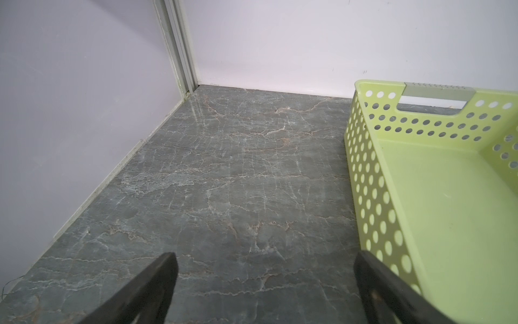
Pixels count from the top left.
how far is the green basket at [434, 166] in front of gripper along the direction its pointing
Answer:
154 millimetres
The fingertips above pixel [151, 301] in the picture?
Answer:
Yes
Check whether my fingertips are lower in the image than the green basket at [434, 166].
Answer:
Yes
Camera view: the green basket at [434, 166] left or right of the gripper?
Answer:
Right
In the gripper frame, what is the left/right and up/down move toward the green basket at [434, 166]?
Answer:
239 millimetres to the right, then 32 millimetres down
